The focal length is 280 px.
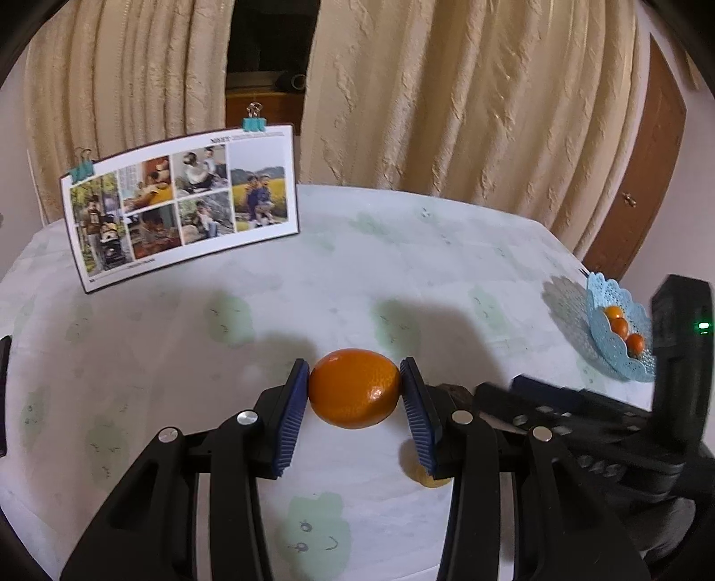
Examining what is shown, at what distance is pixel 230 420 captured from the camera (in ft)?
0.230

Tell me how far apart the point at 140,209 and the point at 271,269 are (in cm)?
17.0

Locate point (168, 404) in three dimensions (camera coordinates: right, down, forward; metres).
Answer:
(-0.139, 0.082, 0.158)

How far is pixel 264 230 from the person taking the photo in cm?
31.6

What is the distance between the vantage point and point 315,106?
1.565 ft

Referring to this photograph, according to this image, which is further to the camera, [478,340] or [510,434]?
[478,340]

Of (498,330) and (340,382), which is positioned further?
(498,330)

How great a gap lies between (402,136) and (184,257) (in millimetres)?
488

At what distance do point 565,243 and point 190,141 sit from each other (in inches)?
46.78

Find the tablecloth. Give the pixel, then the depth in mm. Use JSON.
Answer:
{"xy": [402, 268], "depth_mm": 322}

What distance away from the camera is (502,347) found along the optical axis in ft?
0.824

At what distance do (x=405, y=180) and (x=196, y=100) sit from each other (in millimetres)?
565

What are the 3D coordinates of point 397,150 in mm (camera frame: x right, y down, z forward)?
(92, -315, 539)

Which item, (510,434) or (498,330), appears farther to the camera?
(498,330)

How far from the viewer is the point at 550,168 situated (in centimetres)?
66.5

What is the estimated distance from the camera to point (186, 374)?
180mm

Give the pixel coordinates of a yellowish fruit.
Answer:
(429, 478)

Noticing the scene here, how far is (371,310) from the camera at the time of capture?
0.264 metres

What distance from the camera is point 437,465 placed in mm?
60
